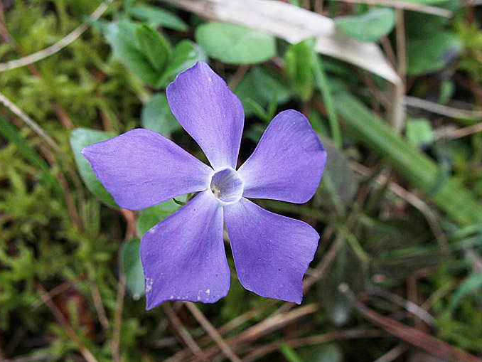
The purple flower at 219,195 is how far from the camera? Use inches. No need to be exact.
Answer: 4in
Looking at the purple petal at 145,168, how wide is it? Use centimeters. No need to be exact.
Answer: 1cm
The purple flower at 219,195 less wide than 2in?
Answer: yep
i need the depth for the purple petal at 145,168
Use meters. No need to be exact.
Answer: 0.08m
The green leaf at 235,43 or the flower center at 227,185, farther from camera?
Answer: the green leaf
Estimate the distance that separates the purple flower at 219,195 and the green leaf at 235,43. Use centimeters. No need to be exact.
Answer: 3cm
